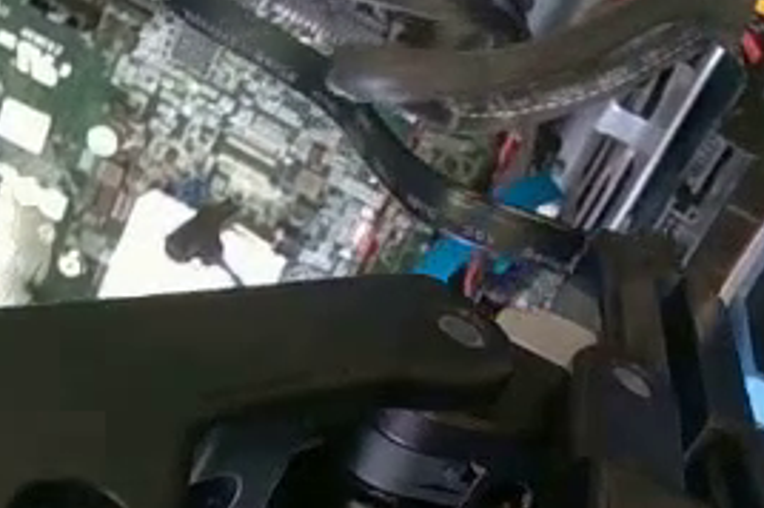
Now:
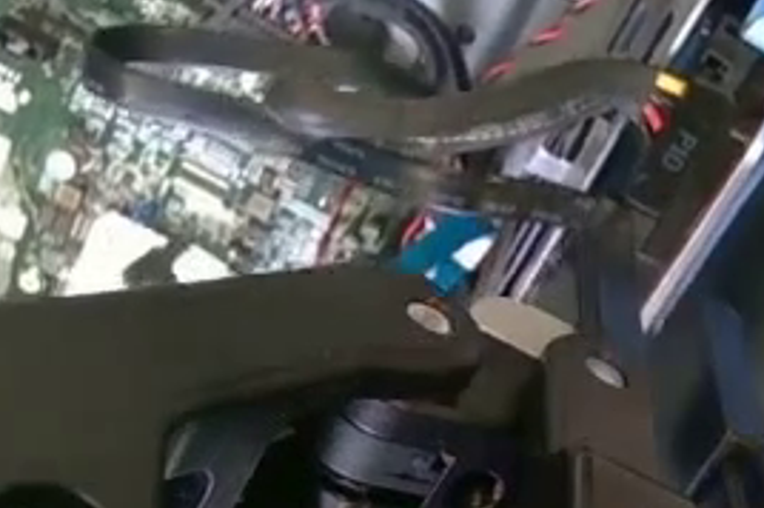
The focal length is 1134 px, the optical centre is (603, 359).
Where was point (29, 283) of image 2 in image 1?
[70, 267]
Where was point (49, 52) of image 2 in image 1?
[91, 22]
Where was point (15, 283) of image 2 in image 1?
[55, 266]
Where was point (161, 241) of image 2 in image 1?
[207, 214]
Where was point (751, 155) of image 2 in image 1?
out of view
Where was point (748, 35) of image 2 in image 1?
out of view
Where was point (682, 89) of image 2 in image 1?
out of view
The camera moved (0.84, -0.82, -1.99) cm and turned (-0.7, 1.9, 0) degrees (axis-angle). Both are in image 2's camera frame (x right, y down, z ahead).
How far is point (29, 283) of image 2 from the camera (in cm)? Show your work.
Match in image 1: (70, 267)
Lens distortion: small
Corrected for the turn = (70, 267) rotated by (0.7, -1.9, 0) degrees = (23, 251)
Shift in y = 251 - 283 = -32 px
Pixels from centre = 251 - 359 = -108 px
Depth = (focal length * move down - pixels from centre * move ahead) / shift = (1134 * (-0.82) - (-108) * (-1.99)) / (-32) = (-929.88 - 214.92) / (-32) = -1144.8 / (-32) = 35.8 cm
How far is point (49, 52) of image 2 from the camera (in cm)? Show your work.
Match in image 1: (91, 22)
Lens distortion: small
Corrected for the turn = (91, 22) rotated by (0.7, -1.9, 0) degrees = (43, 1)
Shift in y = 1 - 52 = -51 px
Pixels from centre = 1 - 359 = -358 px
Depth = (focal length * move down - pixels from centre * move ahead) / shift = (1134 * (-0.82) - (-358) * (-1.99)) / (-51) = (-929.88 - 712.42) / (-51) = -1642.3 / (-51) = 32.2 cm
